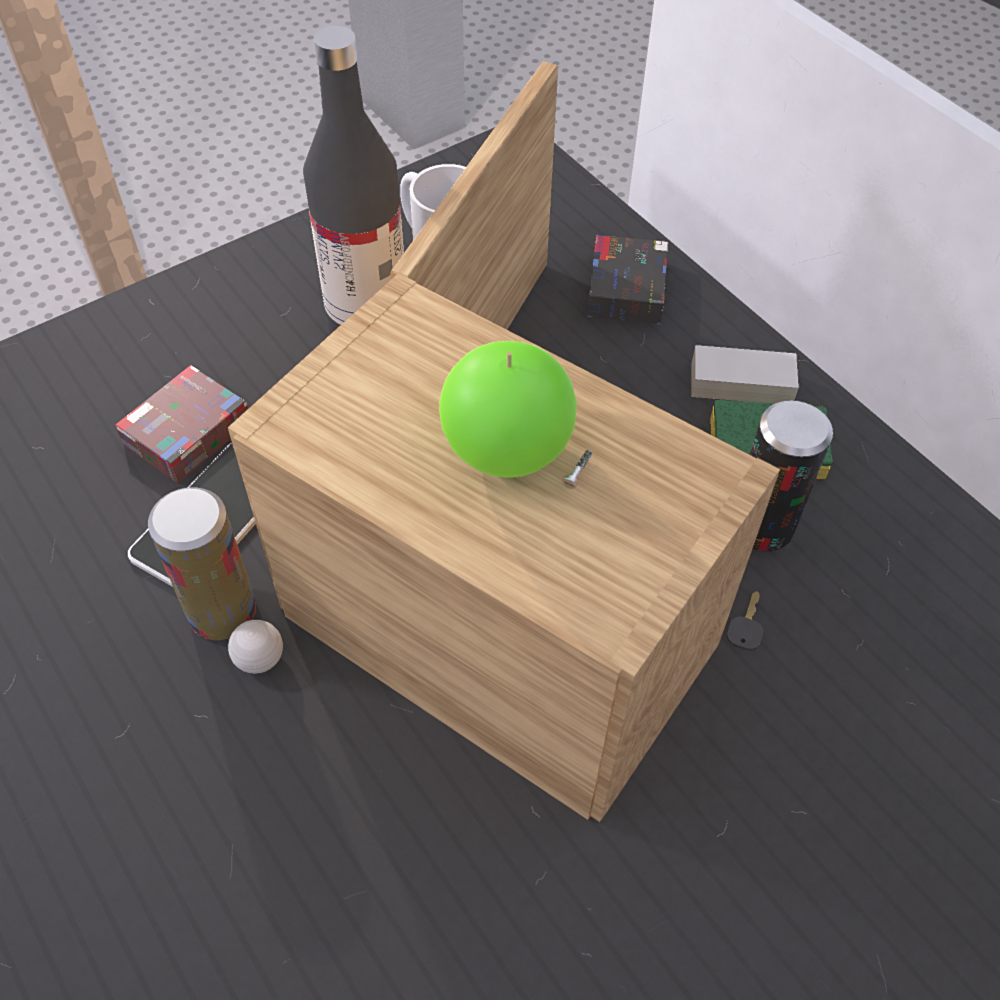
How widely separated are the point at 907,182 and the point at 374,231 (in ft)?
1.774

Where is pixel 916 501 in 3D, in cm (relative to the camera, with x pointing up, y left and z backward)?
(-0.1, -35.3, -94.8)

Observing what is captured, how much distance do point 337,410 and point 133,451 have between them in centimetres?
33.5

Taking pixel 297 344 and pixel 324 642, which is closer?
pixel 324 642

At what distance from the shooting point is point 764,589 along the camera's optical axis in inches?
35.27

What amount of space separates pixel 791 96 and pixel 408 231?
1.396ft

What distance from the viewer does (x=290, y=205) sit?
8.367ft

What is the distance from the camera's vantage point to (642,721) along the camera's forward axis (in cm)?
71.6

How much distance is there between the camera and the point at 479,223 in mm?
883

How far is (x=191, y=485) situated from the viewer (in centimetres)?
94.0

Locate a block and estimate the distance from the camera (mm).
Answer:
(744, 375), 998 mm

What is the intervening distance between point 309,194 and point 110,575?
0.346 meters

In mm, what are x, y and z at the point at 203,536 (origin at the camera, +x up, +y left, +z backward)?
(-25, 201, -760)

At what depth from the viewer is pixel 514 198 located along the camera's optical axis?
944 mm

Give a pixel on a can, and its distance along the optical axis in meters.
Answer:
(202, 561), 0.773 meters

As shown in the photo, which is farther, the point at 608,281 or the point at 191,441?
the point at 608,281

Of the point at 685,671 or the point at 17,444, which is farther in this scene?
the point at 17,444

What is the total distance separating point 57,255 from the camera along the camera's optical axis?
2.446 m

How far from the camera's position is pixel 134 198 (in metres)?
2.559
